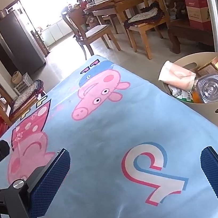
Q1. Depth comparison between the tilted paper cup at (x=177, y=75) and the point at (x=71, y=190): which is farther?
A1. Given the tilted paper cup at (x=177, y=75) and the point at (x=71, y=190), the farther one from the lens is the tilted paper cup at (x=177, y=75).

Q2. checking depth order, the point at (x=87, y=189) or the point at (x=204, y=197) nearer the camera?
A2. Between the point at (x=87, y=189) and the point at (x=204, y=197), the one closer to the camera is the point at (x=204, y=197).

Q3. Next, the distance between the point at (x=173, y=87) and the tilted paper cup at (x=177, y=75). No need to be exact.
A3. The straight-line distance between the point at (x=173, y=87) and the tilted paper cup at (x=177, y=75) is 4cm.

